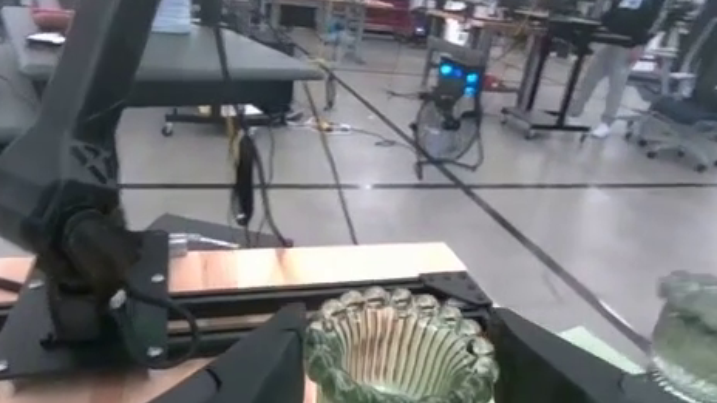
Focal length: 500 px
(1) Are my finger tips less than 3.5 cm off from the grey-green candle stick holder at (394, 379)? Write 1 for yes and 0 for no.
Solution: 1
